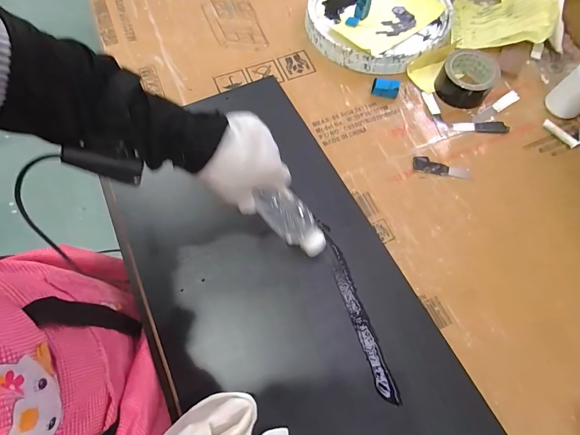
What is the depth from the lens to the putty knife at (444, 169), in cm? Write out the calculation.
Opposite edges: (412, 162), (469, 174)
Physical span parallel to the image plane ≈ 9.9 cm
Span in the image = √((469 - 412)² + (174 - 162)²) = 58 px
Focal length ≈ 340 px
Distance from the camera = focal length × physical span / span in the image = 340 × 9.9 / 58 = 58.0 cm
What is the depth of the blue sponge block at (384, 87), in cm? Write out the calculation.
Opposite edges: (372, 85), (399, 90)
Physical span parallel to the image plane ≈ 5.2 cm
Span in the image = √((399 - 372)² + (90 - 85)²) = 27 px
Distance from the camera = focal length × physical span / span in the image = 340 × 5.2 / 27 = 65.5 cm
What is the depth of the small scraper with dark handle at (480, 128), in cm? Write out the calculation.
Opposite edges: (452, 127), (509, 127)
Physical span parallel to the image plane ≈ 10.4 cm
Span in the image = 509 - 452 = 57 px
Distance from the camera = focal length × physical span / span in the image = 340 × 10.4 / 57 = 62.0 cm
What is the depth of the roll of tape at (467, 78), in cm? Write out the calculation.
Opposite edges: (482, 51), (453, 107)
Physical span parallel to the image plane ≈ 11.7 cm
Span in the image = √((482 - 453)² + (107 - 51)²) = 63 px
Distance from the camera = focal length × physical span / span in the image = 340 × 11.7 / 63 = 63.1 cm
